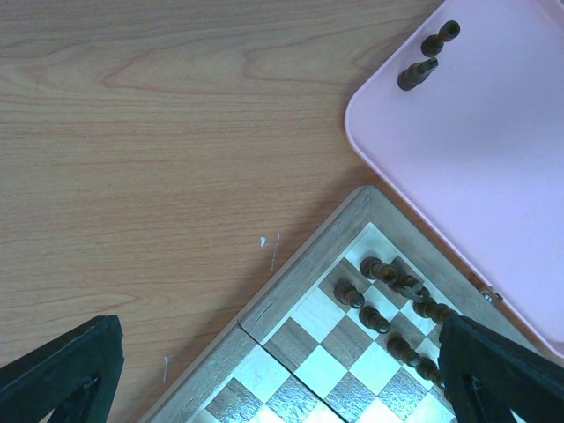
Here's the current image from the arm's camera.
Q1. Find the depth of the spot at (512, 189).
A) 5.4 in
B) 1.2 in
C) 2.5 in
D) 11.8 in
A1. D

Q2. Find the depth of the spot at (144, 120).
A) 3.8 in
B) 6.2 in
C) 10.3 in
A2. C

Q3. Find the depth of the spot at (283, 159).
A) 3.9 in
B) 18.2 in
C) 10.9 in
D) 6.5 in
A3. C

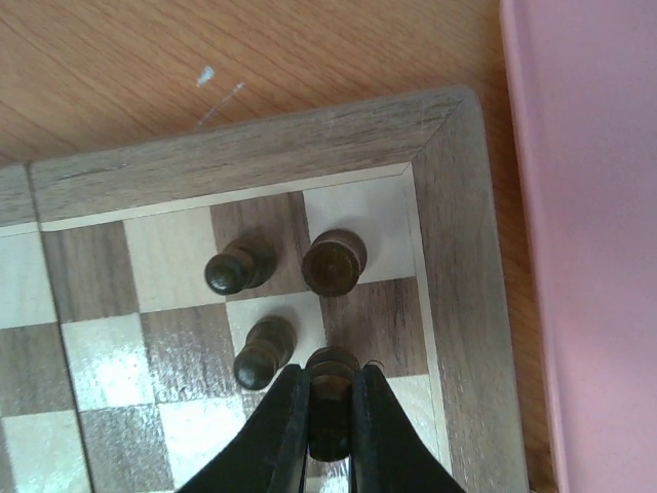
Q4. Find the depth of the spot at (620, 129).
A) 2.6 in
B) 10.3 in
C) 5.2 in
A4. C

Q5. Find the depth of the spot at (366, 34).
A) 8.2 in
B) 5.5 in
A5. B

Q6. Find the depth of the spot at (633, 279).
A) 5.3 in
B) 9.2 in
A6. A

